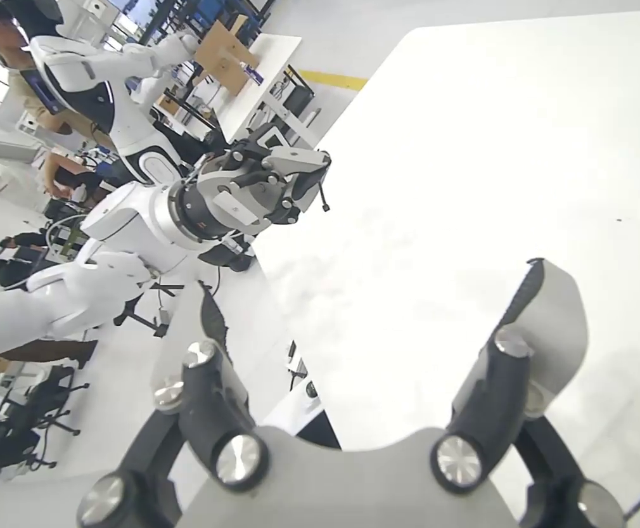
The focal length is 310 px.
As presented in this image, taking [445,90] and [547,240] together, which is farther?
[445,90]

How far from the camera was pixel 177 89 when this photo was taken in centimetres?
236.9

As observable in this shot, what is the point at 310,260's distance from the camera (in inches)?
19.89

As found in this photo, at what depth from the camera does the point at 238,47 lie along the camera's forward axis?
157.5cm

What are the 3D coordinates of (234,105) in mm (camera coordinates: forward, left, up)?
(1640, 441, 872)

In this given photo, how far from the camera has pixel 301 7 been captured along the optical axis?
355.7 centimetres

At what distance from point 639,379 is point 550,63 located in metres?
0.37

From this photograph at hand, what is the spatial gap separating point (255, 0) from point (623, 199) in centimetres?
606.4

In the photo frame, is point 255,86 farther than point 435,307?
Yes

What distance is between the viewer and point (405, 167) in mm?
429

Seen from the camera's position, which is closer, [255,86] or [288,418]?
[288,418]

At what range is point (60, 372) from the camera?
3697 millimetres

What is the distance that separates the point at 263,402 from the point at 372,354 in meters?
1.36

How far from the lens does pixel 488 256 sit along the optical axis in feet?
0.95

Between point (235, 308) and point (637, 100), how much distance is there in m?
2.08

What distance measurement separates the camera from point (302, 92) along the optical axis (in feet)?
7.98

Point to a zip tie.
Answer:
[325,203]

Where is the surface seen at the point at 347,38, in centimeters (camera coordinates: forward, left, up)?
(233.9, -25.8, 186.2)
